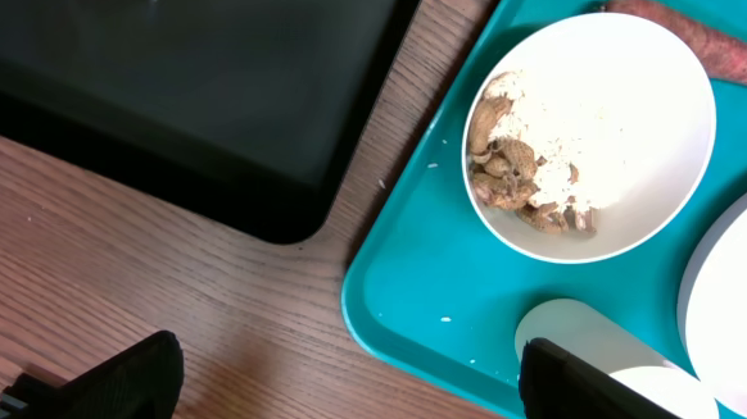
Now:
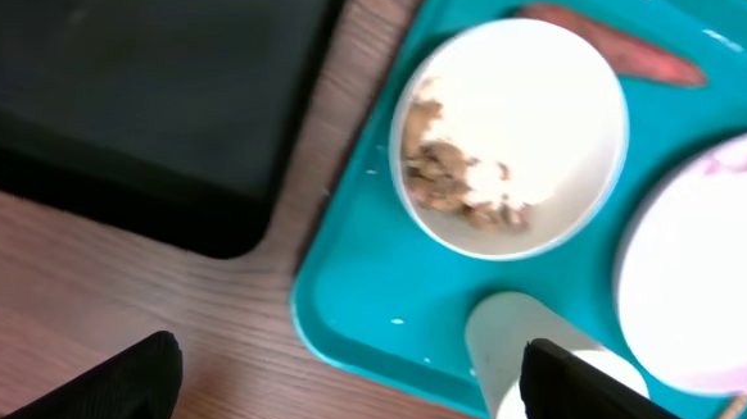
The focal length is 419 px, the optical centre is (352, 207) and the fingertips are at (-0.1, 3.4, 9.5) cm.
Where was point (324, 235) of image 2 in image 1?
[378, 227]
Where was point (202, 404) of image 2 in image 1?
[244, 386]
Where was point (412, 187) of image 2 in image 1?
[476, 183]
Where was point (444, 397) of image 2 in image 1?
[487, 401]
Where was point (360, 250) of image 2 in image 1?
[414, 244]
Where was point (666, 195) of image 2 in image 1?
out of view
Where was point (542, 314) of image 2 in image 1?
[599, 324]
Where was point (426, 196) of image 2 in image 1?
[490, 193]
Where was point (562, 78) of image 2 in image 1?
[647, 78]
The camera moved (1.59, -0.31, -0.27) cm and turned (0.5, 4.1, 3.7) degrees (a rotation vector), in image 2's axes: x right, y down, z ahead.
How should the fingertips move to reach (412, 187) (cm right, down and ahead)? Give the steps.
Same point in image 1: (476, 183)
Lens distortion: small
Corrected for the turn = (476, 183) rotated by (-0.5, -4.1, -3.7) degrees = (442, 180)
Parallax in x = 442 - 412 = 30 px
Pixels from centre = 442 - 352 = 90 px
Depth = (focal length · move right - pixels from centre · move ahead) / parallax = (419 · 1.59 - 90 · (-0.27)) / 30 = (666.21 - (-24.3)) / 30 = 690.51 / 30 = 23.0 cm
Right of the camera = (x - centre x) · depth / focal length = (412 - 352) · 23.0 / 419 = 3.3 cm
Down from the camera = (y - centre y) · depth / focal length = (187 - 207) · 23.0 / 419 = -1.1 cm
Offset = (right, down, depth) - fingertips = (3.3, -1.1, 23.0) - (-0.1, 3.4, 9.5) = (3.4, -4.5, 13.5) cm
Between the fingers? no
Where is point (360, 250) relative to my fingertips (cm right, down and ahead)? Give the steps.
Same point in image 1: (414, 244)
Lens distortion: small
Corrected for the turn = (414, 244) rotated by (-0.5, -4.1, -3.7) degrees = (386, 244)
Parallax in x = 386 - 360 = 26 px
Pixels from centre = 386 - 352 = 34 px
Depth = (focal length · move right - pixels from centre · move ahead) / parallax = (419 · 1.59 - 34 · (-0.27)) / 26 = (666.21 - (-9.18)) / 26 = 675.39 / 26 = 26.0 cm
Right of the camera = (x - centre x) · depth / focal length = (360 - 352) · 26.0 / 419 = 0.5 cm
Down from the camera = (y - centre y) · depth / focal length = (250 - 207) · 26.0 / 419 = 2.7 cm
Offset = (right, down, depth) - fingertips = (0.5, 2.7, 26.0) - (-0.1, 3.4, 9.5) = (0.6, -0.7, 16.5) cm
Between the fingers? no
